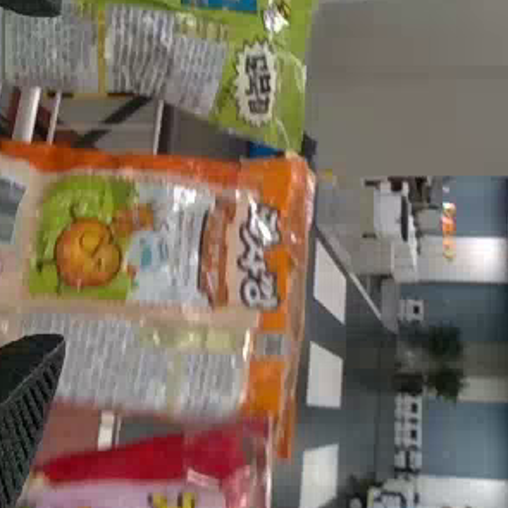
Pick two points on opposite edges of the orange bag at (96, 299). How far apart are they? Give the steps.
Physical size ≈ 12.8 cm
Edge pixels: (81, 403), (117, 156)
Size in pixels = √((117 - 81)² + (403 - 156)²) = 250 px
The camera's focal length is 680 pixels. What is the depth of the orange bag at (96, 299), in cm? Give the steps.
Depth = focal length · physical size / size in pixels = 680 · 12.8 / 250 = 34.8 cm
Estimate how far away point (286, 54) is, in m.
0.446
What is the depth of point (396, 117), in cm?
195.8
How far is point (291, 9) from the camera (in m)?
0.446
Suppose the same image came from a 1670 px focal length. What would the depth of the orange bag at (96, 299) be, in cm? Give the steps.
Depth = focal length · physical size / size in pixels = 1670 · 12.8 / 250 = 85.5 cm
